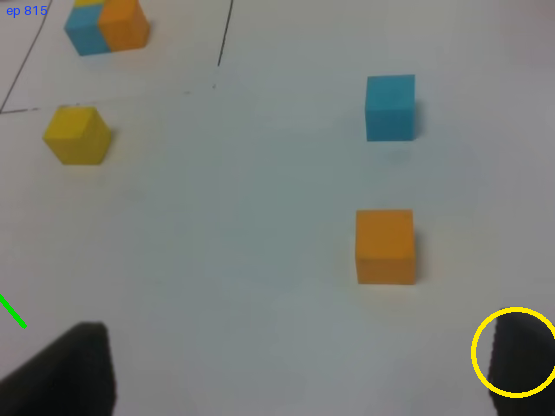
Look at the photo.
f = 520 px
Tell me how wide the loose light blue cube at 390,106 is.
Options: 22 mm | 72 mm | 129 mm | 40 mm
40 mm
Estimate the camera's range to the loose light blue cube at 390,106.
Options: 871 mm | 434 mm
434 mm
